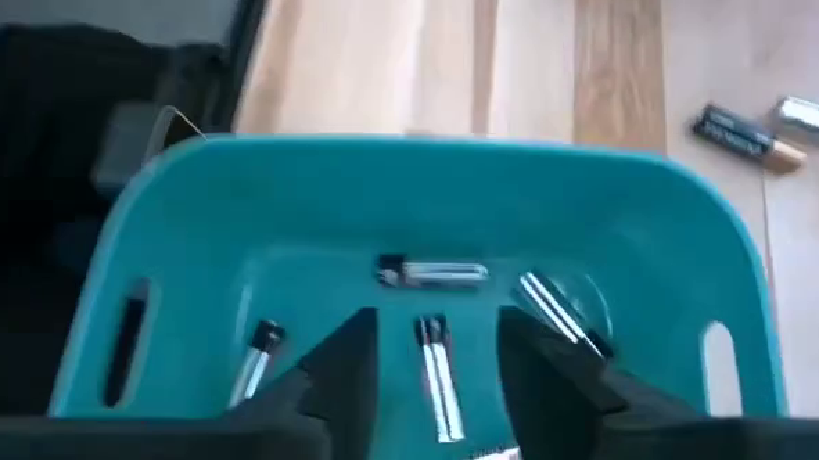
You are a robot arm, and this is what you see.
**Question:** What is the distance that the fingertips are from the batteries at (435, 272)? No need to be exact.
**Answer:** 10 centimeters

